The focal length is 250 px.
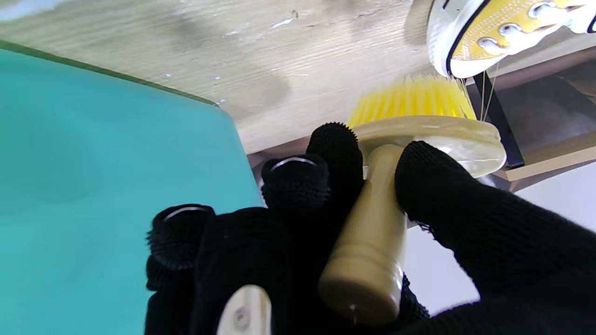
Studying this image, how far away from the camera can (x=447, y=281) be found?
0.448 metres

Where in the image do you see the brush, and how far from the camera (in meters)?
[372,218], 0.074 meters

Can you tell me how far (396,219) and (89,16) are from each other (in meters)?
0.152

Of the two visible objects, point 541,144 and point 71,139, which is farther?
point 541,144

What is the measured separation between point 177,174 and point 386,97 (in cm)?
14.0

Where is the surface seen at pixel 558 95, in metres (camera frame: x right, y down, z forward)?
(0.485, -0.133, 0.477)

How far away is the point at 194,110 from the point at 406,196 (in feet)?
0.589

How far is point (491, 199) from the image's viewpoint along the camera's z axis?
0.061 m

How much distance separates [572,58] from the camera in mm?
448

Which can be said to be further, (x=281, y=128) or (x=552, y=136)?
(x=552, y=136)

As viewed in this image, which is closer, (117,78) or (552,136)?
(117,78)

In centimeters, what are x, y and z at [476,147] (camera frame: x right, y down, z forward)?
(7.6, -0.8, 11.1)

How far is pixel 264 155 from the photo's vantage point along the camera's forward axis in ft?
1.554

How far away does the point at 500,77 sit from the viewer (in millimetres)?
441

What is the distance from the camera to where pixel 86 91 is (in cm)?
13.3

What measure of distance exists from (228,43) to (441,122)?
0.130 metres

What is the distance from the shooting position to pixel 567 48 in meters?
0.396

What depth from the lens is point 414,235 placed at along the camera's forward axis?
1.562 feet
